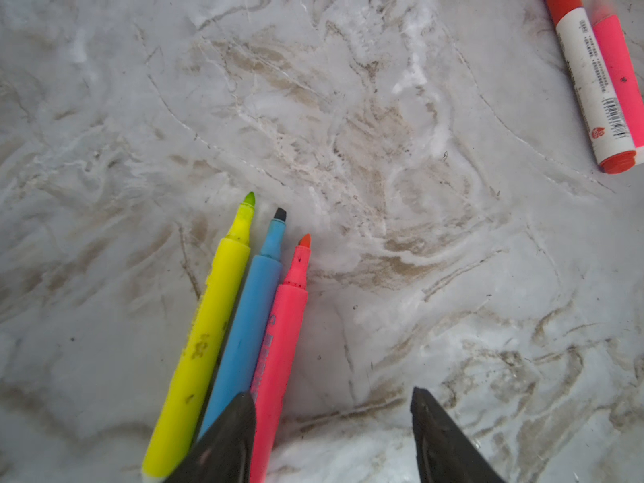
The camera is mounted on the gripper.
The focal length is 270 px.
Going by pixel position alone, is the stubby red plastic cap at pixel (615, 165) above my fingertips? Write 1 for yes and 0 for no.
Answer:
1.
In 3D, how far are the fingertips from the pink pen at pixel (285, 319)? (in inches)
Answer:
Around 1.7 in to the pink pen at pixel (285, 319).
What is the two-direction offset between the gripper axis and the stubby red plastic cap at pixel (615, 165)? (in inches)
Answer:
The in-plane displacement from the gripper axis to the stubby red plastic cap at pixel (615, 165) amounts to 6.7 in to the right and 2.3 in up.
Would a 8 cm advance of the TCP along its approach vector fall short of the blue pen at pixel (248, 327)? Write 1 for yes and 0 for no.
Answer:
0
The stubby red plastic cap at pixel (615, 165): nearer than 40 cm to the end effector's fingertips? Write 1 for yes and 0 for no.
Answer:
1
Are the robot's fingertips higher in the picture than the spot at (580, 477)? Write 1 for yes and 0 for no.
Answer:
1.
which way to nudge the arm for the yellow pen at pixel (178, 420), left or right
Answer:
left
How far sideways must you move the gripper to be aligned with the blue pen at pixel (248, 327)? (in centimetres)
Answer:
I'd say 3.8 cm to the left.
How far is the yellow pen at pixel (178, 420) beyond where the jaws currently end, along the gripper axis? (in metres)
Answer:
Around 0.010 m forward.
